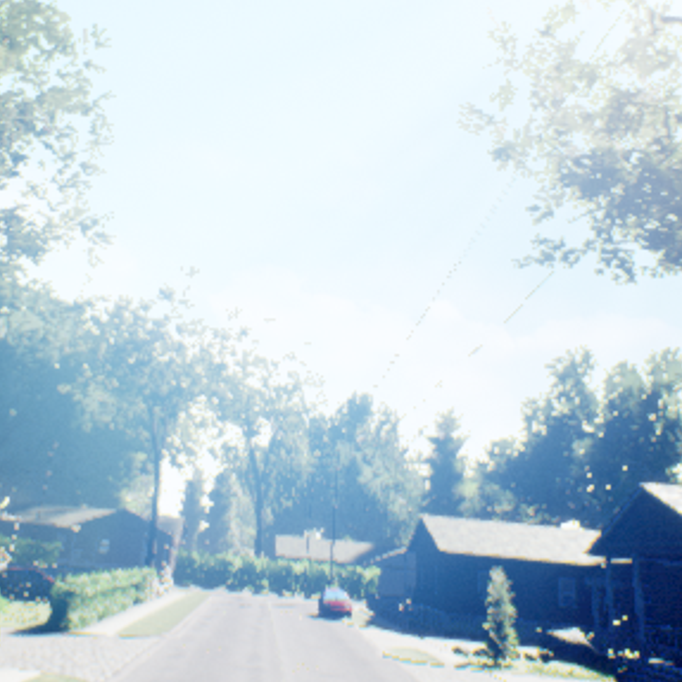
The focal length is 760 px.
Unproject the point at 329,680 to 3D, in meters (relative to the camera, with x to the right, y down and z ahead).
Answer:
(-0.46, 9.86, 25.72)

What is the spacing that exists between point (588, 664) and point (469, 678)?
39.9ft

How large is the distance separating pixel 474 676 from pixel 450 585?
21.4 metres

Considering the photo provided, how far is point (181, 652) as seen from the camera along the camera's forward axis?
28824mm

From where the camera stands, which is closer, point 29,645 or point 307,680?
point 307,680

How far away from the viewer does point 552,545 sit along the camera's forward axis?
5378 centimetres

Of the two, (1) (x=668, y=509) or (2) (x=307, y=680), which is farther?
(1) (x=668, y=509)

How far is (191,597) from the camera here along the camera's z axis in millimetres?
58859

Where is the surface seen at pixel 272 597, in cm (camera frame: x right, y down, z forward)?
(-620, 2105, 7151)

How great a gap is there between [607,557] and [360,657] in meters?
10.7

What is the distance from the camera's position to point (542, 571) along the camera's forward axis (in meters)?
52.1

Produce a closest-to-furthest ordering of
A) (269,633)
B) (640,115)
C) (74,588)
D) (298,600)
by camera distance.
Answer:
(640,115) < (74,588) < (269,633) < (298,600)

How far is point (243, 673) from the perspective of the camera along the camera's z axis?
25.4 meters

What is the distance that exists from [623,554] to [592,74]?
22.2m

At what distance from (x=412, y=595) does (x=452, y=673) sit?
3286cm

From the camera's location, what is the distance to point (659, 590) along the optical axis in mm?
39858

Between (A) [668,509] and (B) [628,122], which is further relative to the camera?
(A) [668,509]

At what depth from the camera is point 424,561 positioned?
58.1 meters

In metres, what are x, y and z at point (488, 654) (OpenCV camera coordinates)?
(6.07, 12.53, 35.65)

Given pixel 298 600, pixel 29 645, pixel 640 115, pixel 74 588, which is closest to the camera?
pixel 640 115

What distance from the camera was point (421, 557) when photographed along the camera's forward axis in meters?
59.1

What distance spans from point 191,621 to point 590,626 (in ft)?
81.8

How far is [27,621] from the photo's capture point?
111 ft
